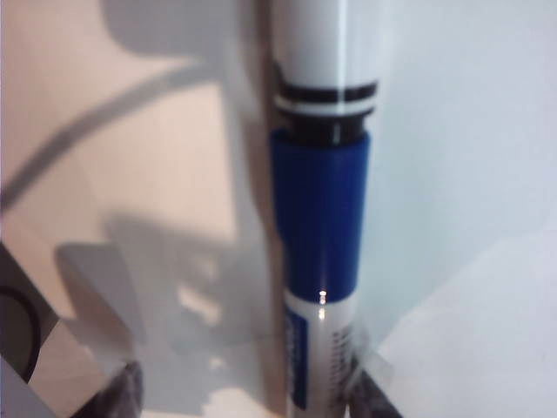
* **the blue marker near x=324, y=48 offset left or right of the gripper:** right: 1.5cm
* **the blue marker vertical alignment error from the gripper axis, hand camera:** up: 7.1cm
